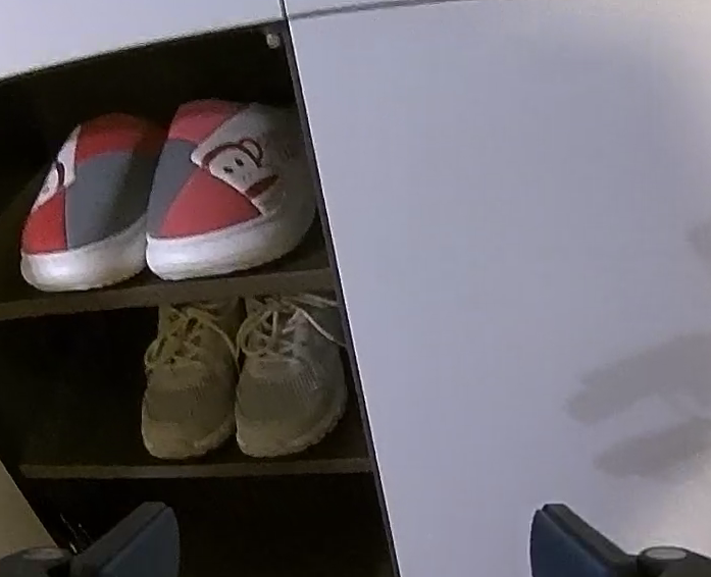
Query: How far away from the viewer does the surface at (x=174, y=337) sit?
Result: Estimated at 70.2cm.
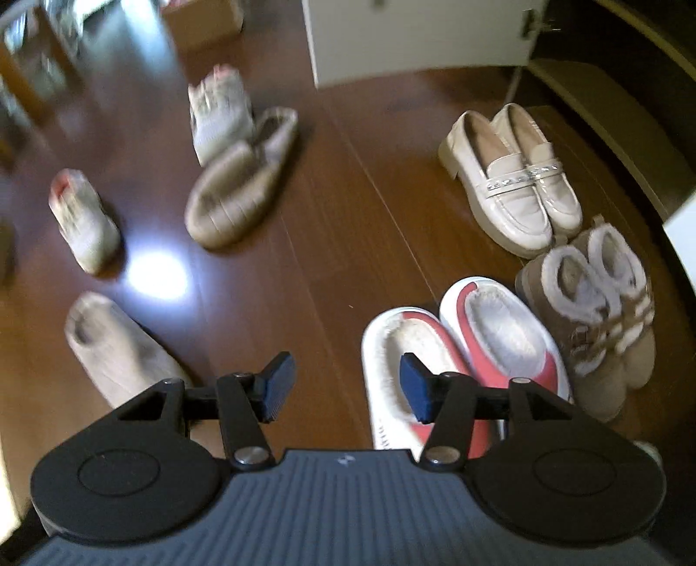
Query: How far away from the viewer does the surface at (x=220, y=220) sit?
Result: Estimated at 40.7cm.
